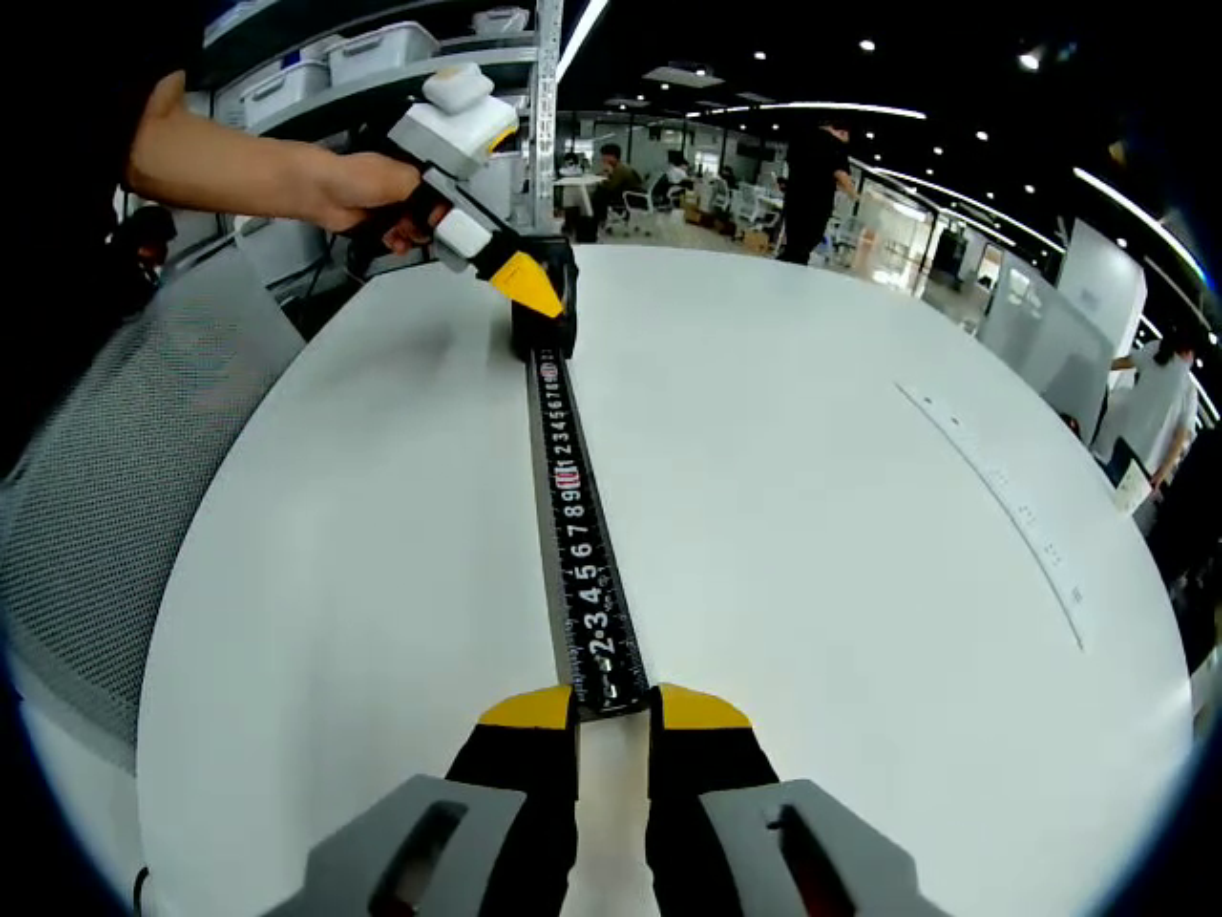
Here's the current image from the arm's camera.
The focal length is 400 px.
toward the rounded black tape-measure case at (537, 329), the camera-relative depth direction for the tape measure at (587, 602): farther
In this shot, the vertical image direction of the tape measure with respect to the rounded black tape-measure case at (537, 329) is down.
